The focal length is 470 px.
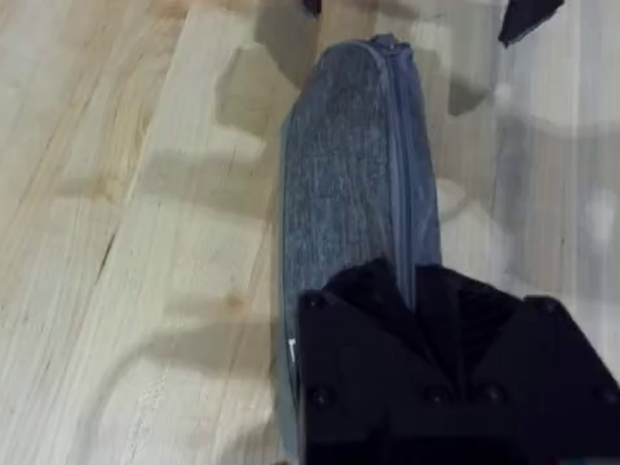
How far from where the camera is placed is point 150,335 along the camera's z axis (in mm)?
268

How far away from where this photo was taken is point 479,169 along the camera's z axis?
311 mm

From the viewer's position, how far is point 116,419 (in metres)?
0.252

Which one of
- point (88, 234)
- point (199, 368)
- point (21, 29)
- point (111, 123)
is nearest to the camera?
point (199, 368)

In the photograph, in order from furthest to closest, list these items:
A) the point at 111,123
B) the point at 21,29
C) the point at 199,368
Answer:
the point at 21,29 → the point at 111,123 → the point at 199,368

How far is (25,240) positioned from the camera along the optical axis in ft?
0.929

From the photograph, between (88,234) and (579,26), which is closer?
(88,234)

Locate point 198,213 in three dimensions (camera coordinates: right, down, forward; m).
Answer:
(-0.070, -0.012, 0.293)

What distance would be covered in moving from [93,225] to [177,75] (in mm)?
120

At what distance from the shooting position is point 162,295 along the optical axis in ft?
0.904

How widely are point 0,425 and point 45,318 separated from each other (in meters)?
0.061

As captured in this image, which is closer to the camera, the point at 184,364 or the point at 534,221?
the point at 184,364

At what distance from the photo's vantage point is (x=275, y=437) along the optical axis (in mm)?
253

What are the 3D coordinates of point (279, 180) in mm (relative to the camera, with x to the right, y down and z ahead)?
(-20, -34, 303)

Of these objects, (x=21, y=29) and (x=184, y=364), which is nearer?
(x=184, y=364)

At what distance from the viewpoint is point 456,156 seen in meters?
0.313

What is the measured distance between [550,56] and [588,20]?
0.046 m

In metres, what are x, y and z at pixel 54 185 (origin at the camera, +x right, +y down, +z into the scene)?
(-0.164, -0.030, 0.296)

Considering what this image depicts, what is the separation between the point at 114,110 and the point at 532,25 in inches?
10.02

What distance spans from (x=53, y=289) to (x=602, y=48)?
40.3 cm

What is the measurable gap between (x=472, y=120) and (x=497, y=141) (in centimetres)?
2.2

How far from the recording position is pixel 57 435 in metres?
0.248

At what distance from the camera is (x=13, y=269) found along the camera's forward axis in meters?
0.277
